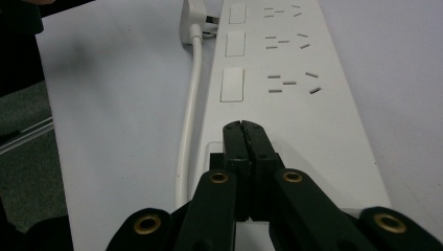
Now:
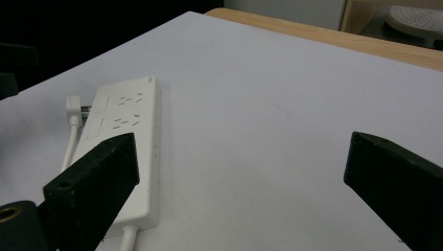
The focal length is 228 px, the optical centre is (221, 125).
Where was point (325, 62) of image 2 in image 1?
out of view
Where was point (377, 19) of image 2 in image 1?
out of view
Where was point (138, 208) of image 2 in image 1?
[368, 196]
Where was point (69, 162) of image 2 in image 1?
[199, 88]
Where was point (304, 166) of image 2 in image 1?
out of view
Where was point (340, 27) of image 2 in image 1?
out of view
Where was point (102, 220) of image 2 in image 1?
on the gripper
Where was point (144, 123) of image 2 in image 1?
[321, 48]
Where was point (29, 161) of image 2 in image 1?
[132, 79]
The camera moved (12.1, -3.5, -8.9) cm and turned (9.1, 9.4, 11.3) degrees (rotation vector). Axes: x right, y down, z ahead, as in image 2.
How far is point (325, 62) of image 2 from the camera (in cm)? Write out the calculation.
In image 1: out of view, so can't triangulate
Depth ~ 34.1 cm
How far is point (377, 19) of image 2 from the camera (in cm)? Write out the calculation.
In image 1: out of view, so can't triangulate
Depth ~ 156.9 cm
